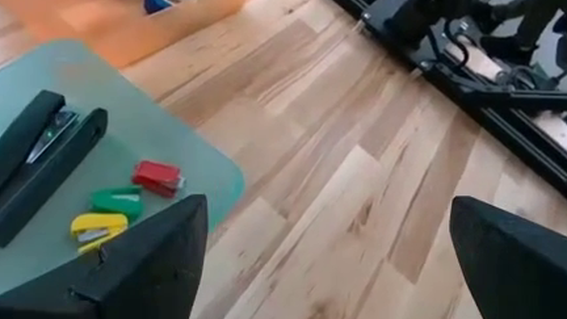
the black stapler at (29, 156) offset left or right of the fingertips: 204 mm to the left
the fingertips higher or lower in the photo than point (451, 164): lower
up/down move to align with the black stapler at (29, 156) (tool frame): 58 mm down
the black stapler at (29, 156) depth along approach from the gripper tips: 194 mm
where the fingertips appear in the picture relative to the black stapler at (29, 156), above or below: below
